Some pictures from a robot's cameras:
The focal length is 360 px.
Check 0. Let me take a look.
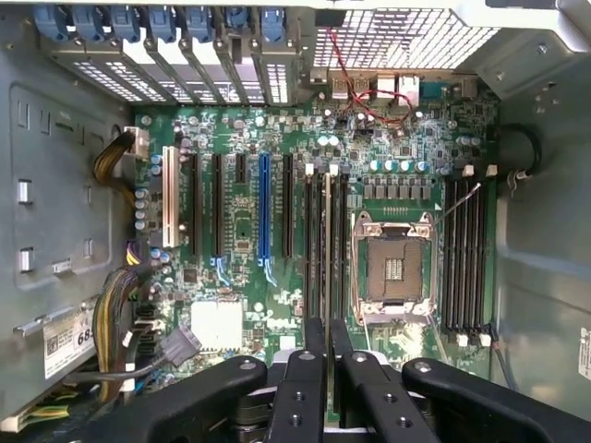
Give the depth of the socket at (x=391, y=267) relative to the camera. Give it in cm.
32.4
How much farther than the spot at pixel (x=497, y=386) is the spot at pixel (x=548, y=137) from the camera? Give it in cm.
17.0
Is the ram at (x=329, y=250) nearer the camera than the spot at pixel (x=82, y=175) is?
no
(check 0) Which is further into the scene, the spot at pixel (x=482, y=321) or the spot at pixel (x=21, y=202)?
spot at pixel (x=482, y=321)
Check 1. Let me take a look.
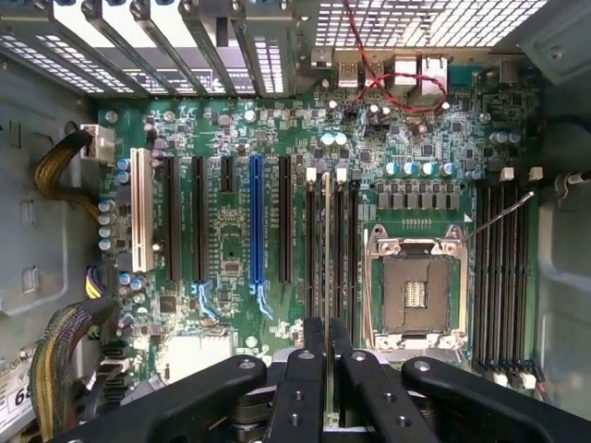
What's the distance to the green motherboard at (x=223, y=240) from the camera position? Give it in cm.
26.4
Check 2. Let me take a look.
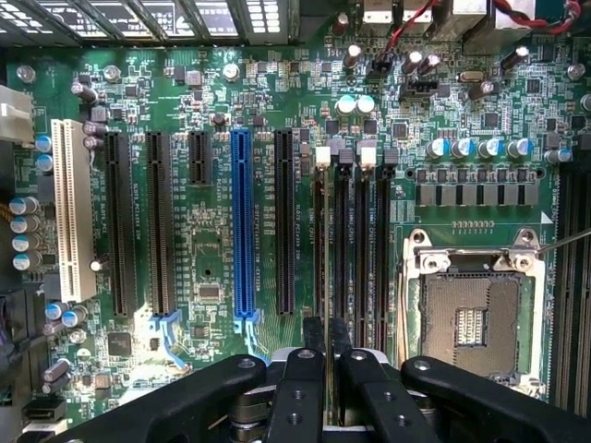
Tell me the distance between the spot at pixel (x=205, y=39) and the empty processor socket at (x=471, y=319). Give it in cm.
19.2
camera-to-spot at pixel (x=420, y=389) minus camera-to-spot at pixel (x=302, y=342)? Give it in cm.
-8.9
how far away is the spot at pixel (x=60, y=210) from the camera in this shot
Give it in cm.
16.6
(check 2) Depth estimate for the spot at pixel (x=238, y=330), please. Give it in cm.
17.3
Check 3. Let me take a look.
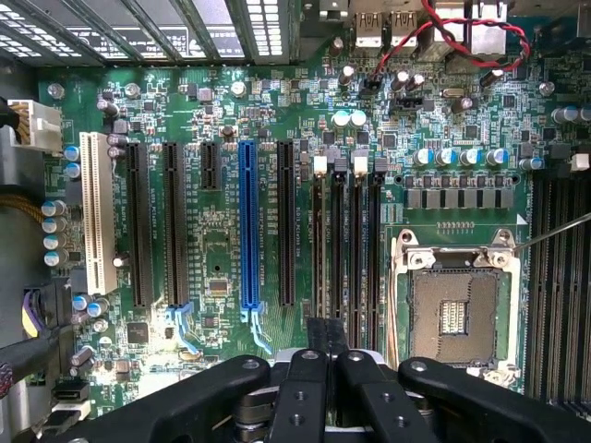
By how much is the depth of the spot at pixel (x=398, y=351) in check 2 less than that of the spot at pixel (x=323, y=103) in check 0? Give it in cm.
13.0
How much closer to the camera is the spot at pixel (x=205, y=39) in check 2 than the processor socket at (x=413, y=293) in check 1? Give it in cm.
9.6
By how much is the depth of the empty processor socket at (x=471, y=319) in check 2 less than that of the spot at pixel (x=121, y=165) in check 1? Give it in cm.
6.6
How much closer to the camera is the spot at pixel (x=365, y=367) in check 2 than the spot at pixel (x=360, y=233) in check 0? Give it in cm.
21.9
